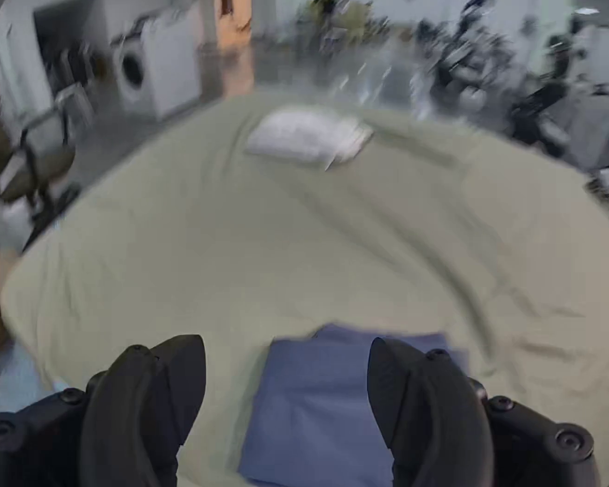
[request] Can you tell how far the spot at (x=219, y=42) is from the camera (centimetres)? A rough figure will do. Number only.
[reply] 564
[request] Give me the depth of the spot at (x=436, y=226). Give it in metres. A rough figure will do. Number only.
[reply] 0.45
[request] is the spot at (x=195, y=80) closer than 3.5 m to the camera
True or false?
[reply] true
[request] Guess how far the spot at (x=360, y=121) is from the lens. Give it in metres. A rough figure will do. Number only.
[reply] 0.75
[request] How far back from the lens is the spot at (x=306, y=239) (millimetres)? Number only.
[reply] 422
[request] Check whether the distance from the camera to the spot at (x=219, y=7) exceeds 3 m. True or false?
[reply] true
